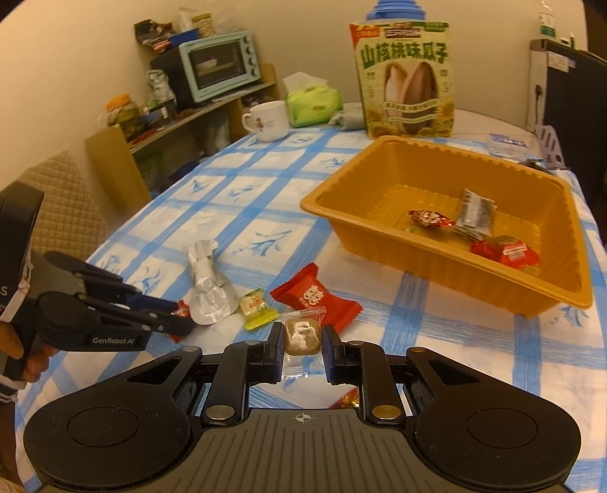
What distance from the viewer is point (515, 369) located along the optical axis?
0.169m

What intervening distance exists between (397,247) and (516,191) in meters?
0.208

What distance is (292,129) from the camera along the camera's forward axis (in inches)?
26.31

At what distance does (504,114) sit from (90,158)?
5.803ft

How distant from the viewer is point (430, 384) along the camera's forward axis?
2.59 inches

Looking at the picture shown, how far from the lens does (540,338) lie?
179 millimetres

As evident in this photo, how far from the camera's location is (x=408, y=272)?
0.870 feet

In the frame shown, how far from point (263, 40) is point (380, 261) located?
1.436 meters

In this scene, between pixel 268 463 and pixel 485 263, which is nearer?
pixel 268 463

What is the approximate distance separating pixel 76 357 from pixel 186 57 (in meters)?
1.180

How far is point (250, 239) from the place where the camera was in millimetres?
351

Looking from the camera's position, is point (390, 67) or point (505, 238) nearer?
point (505, 238)

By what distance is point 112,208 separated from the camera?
1071 millimetres

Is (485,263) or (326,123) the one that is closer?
(485,263)

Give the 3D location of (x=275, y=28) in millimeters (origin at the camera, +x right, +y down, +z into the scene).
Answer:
(-141, -1155, 1043)

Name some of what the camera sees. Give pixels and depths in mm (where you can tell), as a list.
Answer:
- sunflower seed bag [406, 80]: 433 mm
- clear wrapper [302, 335]

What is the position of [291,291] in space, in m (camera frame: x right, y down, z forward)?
(-0.010, 0.025, 0.240)

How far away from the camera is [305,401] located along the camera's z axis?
0.193 metres
